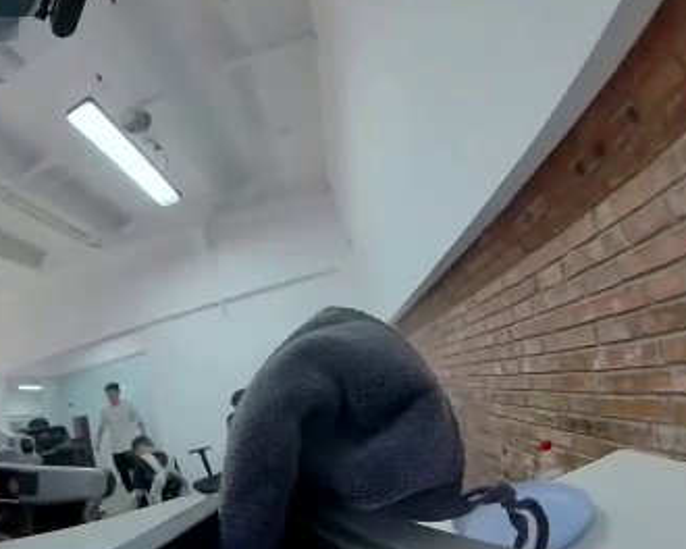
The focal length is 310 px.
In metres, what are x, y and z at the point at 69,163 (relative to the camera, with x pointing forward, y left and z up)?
(2.051, 2.223, 1.100)

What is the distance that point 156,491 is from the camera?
5.982 ft

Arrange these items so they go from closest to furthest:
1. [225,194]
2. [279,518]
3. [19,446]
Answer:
[279,518] < [19,446] < [225,194]

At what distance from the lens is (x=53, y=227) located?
2.437 metres

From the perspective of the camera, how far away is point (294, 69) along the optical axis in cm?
212.5

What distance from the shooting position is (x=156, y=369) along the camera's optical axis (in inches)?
108.55

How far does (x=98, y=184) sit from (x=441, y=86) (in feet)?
9.704

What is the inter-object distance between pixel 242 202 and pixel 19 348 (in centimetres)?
359.7

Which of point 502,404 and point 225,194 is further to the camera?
point 225,194

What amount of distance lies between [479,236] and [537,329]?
40.4cm

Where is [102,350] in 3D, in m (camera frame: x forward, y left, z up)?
(2.821, 2.706, -0.782)

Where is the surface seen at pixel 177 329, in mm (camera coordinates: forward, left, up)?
(2893, 1682, -530)

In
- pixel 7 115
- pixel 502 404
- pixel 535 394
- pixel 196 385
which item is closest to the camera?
pixel 535 394

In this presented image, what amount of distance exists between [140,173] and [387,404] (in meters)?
2.518

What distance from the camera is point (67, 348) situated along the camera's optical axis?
8.986ft

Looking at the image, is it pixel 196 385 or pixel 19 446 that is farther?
pixel 196 385

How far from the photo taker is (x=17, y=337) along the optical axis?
271.8cm

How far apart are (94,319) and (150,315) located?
80.7cm

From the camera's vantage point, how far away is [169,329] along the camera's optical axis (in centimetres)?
288.7

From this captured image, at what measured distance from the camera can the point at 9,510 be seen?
114 mm

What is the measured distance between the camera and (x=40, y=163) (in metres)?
1.872

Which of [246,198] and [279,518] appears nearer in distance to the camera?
[279,518]

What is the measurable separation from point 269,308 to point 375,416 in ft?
9.838
